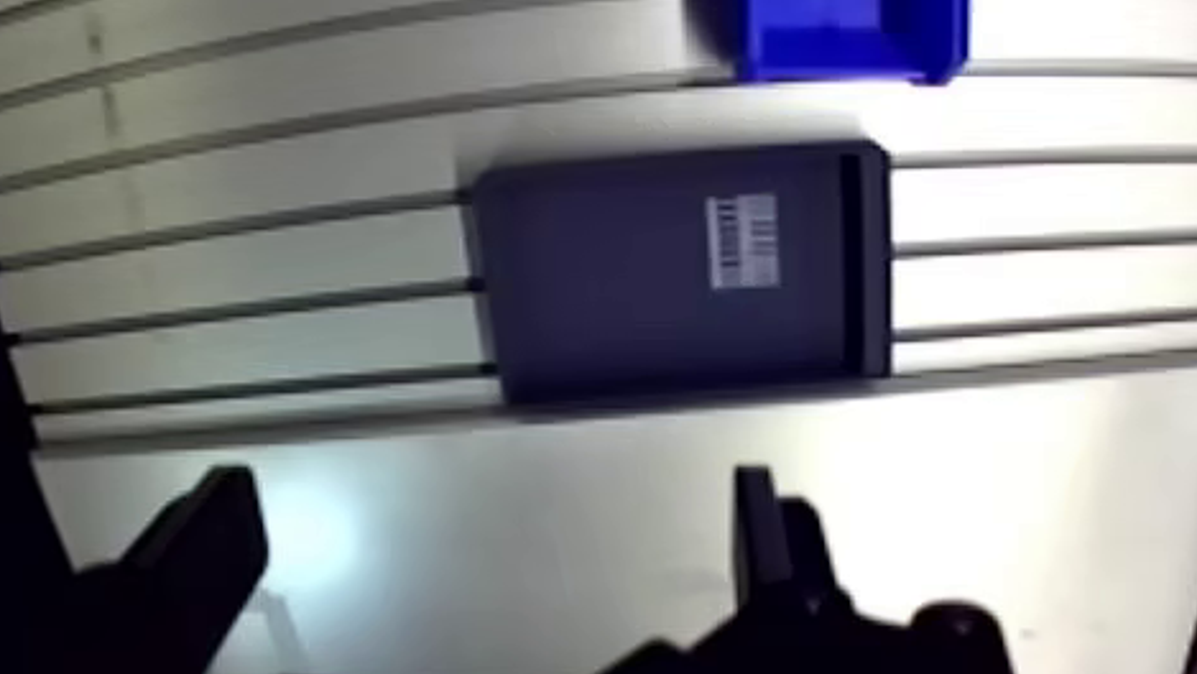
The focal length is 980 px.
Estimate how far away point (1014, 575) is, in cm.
59.5
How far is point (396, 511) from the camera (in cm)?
56.7
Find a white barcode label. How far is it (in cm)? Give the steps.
Pixel: (738, 215)
Opposite edges: (740, 195), (745, 287)
Apparent size = sqrt((745 - 740)^2 + (287 - 195)^2) = 92 px
True size: about 4.9 cm
Depth = focal length * true size / apparent size = 980 * 4.9 / 92 = 52.2 cm
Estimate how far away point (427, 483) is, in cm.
55.9
